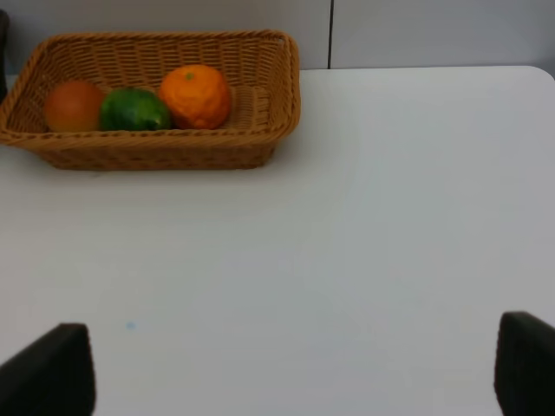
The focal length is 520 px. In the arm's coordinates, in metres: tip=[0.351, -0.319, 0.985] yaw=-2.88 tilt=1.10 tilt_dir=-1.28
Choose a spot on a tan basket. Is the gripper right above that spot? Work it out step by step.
Tan basket: at (157, 151)
Going straight down, the gripper lands: below the picture
Gap right in the picture ≈ -0.132 m
Gap up in the picture ≈ 0.324 m
Picture right, in the arm's axes = (cos(yaw), sin(yaw)) = (cos(-2.88), sin(-2.88)) = (-0.966, -0.259)
Picture up, in the arm's axes = (-sin(yaw), cos(yaw)) = (0.259, -0.966)
Move = gap right × picture right + gap up × picture up = -0.132 × (-0.966, -0.259) + 0.324 × (0.259, -0.966) = (0.211, -0.279) m
New position = tip + move = (0.351, -0.319) + (0.211, -0.279) = (0.562, -0.598) m
Distance to move = √(0.211² + (-0.279)²) = 0.350 m
Lined up (within 0.02 m)? 0.350 ≥ 0.02, so no
